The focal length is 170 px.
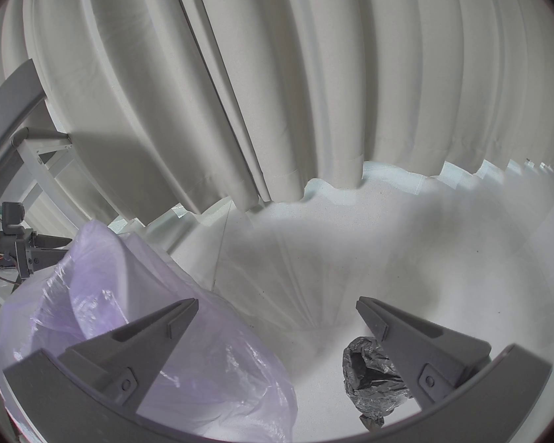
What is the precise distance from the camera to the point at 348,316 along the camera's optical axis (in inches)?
9.42

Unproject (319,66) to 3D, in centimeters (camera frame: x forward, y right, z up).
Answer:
(22.2, 7.4, 26.4)

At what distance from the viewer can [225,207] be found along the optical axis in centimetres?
49.7

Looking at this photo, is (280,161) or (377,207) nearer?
(280,161)

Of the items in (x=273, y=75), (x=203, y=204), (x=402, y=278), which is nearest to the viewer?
(x=273, y=75)

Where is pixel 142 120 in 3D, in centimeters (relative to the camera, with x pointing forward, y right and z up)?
(25.9, -27.7, 20.6)

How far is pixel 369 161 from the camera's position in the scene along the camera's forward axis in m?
0.435

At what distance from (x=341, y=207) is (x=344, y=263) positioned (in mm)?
147

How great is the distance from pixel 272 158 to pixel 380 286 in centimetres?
30.8

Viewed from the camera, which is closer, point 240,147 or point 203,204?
point 240,147

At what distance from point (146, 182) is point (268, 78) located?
0.453 metres

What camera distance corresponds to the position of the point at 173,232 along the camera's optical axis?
0.478 m

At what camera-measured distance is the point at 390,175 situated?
42.1cm

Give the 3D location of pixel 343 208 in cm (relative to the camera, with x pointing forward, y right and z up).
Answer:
(39.0, 15.8, 3.1)

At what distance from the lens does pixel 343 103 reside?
0.816 feet

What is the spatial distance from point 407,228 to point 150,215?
0.728m

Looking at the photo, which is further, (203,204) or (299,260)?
(203,204)

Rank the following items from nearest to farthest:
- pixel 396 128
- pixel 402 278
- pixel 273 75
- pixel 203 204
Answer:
pixel 273 75 → pixel 402 278 → pixel 396 128 → pixel 203 204

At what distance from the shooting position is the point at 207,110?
248 millimetres

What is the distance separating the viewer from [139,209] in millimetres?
460

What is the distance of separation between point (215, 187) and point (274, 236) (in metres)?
0.222

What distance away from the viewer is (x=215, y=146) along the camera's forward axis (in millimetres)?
300

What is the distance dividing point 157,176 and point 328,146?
487 millimetres
